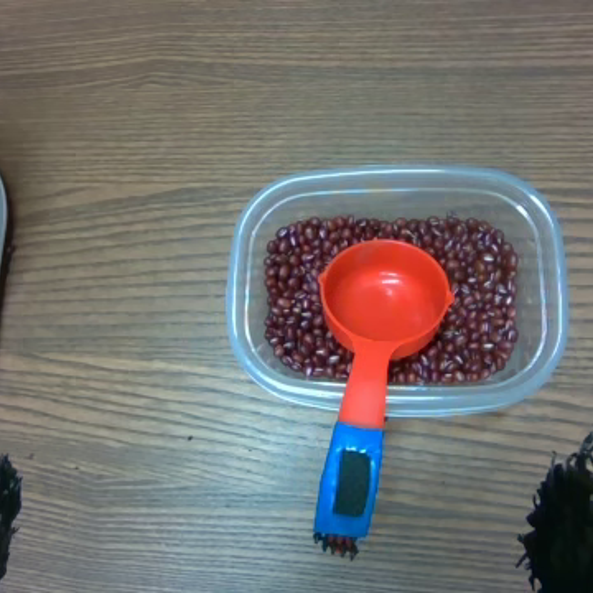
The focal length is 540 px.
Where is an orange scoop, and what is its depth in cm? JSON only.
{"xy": [387, 297], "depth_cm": 29.5}
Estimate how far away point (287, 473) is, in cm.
31.8
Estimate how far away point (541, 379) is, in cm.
23.9
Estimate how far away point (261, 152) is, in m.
0.368
